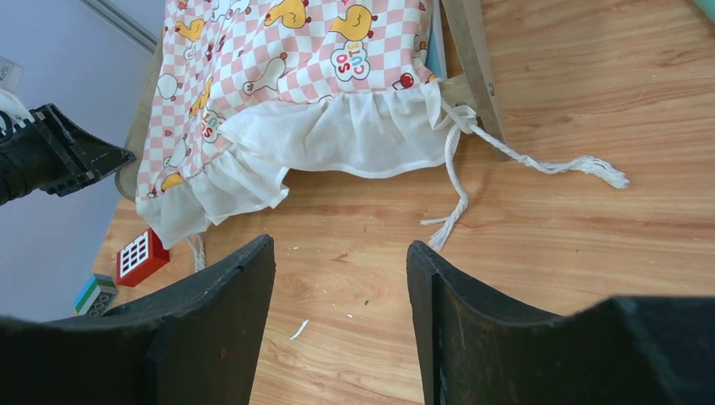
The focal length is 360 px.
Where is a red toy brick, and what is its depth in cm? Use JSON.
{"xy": [142, 257], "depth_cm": 60.0}
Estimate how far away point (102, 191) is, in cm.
80.3
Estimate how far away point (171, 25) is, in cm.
55.1
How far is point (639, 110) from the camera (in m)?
0.343
